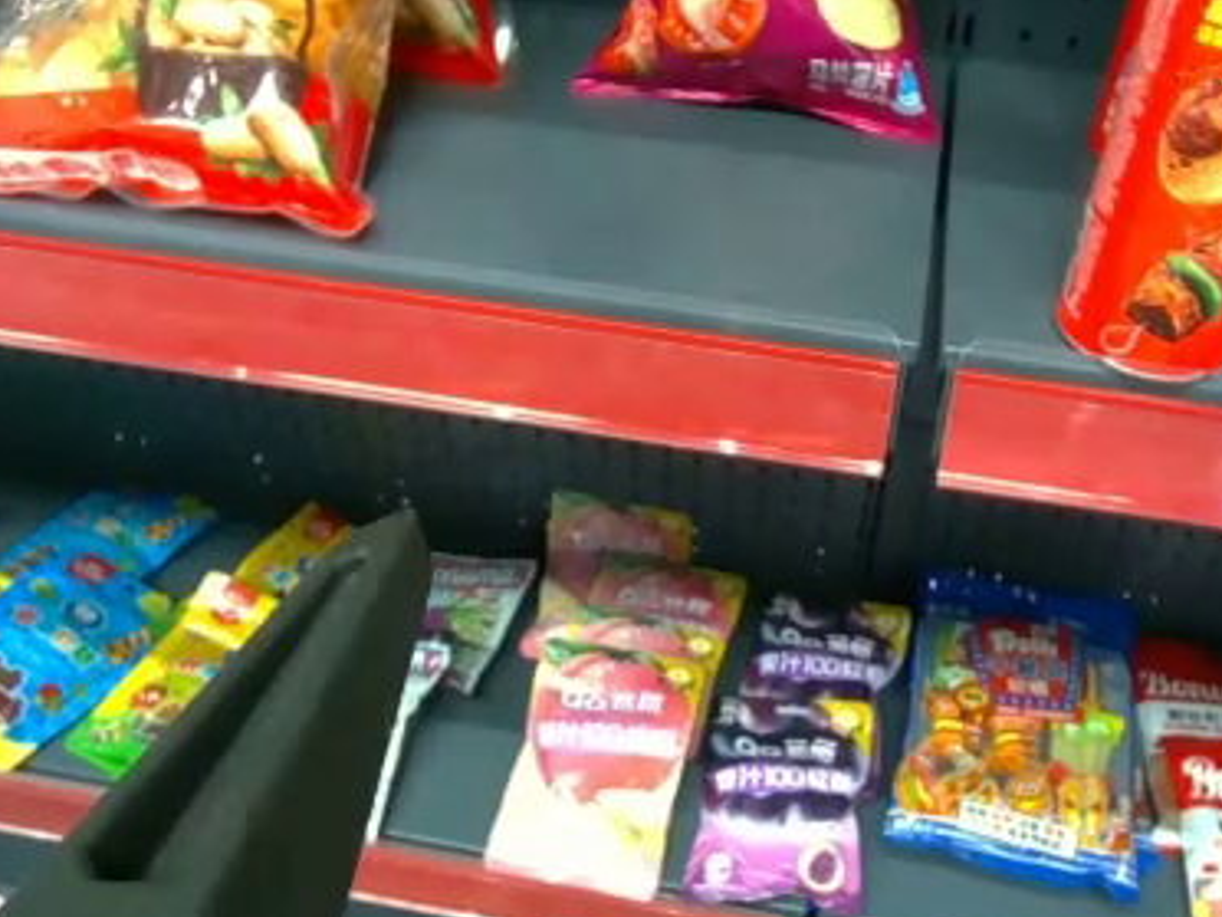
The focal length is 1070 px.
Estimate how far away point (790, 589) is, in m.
0.847
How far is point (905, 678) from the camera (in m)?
0.770
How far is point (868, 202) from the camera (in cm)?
43.8
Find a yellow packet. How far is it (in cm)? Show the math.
Position in the image: (228, 606)
Edge pixels: (95, 763), (246, 585)
Apparent size = sqrt((246 - 95)^2 + (763 - 585)^2) = 233 px
Real size: about 15.4 cm
Distance from the camera = focal length * real size / apparent size = 1070 * 15.4 / 233 = 70.7 cm
